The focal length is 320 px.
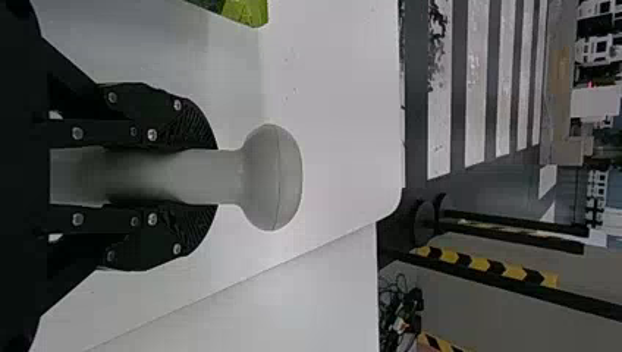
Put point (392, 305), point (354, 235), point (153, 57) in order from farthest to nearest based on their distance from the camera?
point (392, 305), point (354, 235), point (153, 57)

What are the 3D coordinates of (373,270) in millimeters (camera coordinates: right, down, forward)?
(97, 163, 540)

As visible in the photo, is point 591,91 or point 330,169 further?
point 591,91

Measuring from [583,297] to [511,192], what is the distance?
348.6 centimetres

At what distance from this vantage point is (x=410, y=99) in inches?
80.15

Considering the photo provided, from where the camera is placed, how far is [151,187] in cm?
19.0

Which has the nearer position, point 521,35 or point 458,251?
point 458,251

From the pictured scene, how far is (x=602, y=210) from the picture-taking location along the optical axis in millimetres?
11434

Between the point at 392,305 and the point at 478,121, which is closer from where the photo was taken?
the point at 392,305

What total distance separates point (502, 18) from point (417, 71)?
2030 millimetres

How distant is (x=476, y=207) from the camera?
3.104 meters

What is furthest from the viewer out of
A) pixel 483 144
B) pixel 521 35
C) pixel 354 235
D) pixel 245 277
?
pixel 521 35

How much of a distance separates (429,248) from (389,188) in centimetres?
192.7

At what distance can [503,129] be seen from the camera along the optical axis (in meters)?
3.604

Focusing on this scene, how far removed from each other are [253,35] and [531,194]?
19.323 ft

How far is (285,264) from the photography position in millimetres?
388

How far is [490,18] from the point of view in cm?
302.8

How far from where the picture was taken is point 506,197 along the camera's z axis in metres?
3.935

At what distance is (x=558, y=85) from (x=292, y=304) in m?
6.702

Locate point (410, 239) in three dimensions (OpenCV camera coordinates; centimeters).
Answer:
(64.1, 44.5, 217.3)

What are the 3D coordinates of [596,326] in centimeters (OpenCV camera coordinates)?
(141.1, 76.5, 159.6)

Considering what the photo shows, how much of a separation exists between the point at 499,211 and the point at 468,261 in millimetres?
2089

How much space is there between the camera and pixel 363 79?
1.369 ft
